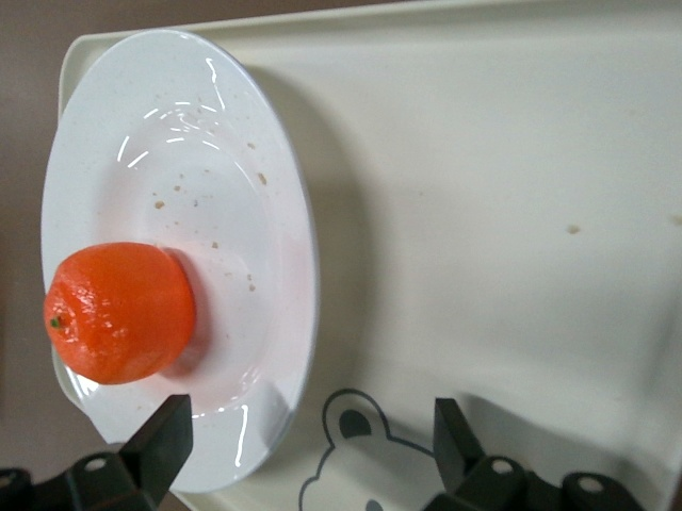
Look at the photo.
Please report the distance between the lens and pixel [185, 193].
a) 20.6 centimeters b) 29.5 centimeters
a
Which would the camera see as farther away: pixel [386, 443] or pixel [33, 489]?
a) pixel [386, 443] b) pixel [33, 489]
a
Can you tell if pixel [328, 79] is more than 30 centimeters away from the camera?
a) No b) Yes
a
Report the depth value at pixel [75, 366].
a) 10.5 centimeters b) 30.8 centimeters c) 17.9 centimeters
c
